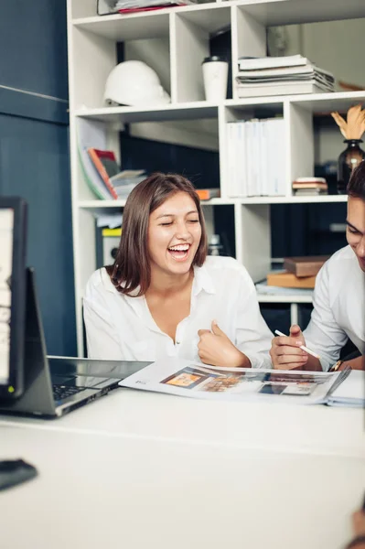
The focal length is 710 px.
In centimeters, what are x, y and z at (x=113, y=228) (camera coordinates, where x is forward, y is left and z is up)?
(295, 28, 19)

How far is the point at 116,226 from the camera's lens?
2.96 metres

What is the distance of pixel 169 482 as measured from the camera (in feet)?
3.01

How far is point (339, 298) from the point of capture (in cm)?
214

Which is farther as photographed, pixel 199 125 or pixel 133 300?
pixel 199 125

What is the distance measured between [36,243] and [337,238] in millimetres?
3026

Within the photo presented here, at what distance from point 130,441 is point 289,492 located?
0.30 meters

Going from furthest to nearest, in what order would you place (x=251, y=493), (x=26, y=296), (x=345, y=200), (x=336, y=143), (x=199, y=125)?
1. (x=336, y=143)
2. (x=199, y=125)
3. (x=345, y=200)
4. (x=26, y=296)
5. (x=251, y=493)

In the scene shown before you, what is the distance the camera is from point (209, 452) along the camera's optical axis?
103cm

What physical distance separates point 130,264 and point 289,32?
4.15 m

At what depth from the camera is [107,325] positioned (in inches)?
82.2

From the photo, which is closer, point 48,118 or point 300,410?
point 300,410

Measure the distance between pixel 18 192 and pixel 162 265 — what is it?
76 centimetres

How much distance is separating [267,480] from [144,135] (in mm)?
2576

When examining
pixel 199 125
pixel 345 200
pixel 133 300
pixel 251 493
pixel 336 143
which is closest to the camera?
pixel 251 493

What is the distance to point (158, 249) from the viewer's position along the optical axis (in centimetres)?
215

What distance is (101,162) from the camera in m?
2.87

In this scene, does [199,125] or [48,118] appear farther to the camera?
[199,125]

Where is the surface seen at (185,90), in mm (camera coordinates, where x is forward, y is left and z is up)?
(2762, -11, 716)

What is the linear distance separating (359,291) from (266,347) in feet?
1.05

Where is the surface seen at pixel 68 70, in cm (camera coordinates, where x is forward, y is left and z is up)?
(291, 47, 83)

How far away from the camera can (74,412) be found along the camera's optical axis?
4.10ft

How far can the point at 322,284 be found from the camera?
85.4 inches
